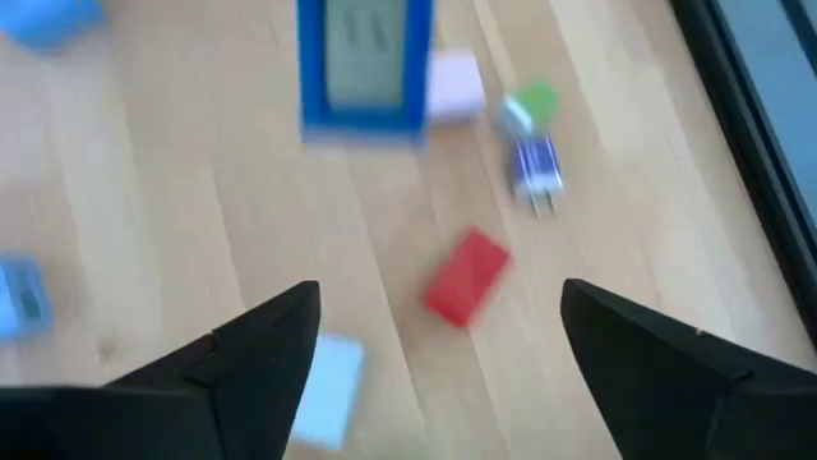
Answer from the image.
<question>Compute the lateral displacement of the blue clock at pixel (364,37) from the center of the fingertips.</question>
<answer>Left 21 mm.</answer>
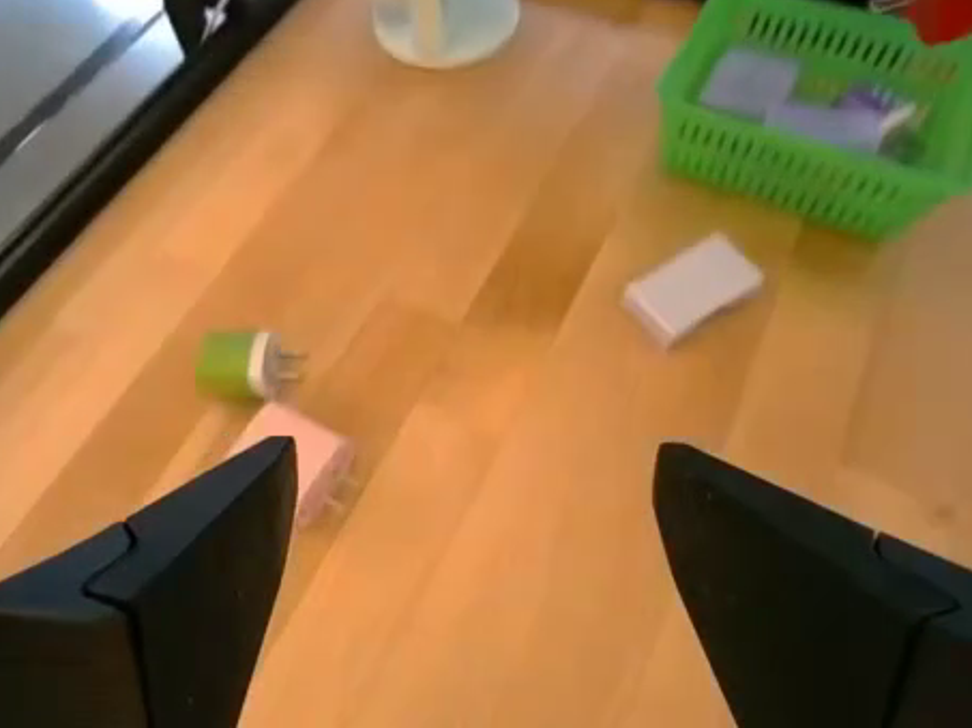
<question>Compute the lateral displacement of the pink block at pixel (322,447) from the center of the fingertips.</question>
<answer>Left 49 mm.</answer>
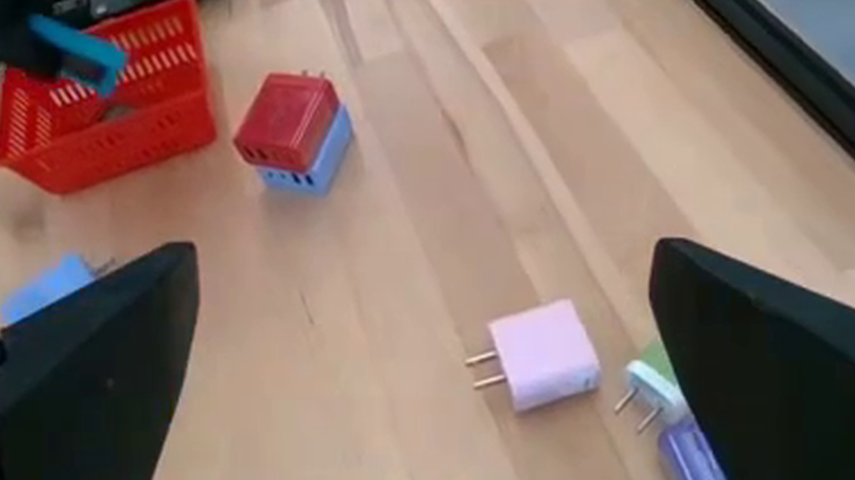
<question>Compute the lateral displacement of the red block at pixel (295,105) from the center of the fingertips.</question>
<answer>Left 54 mm.</answer>
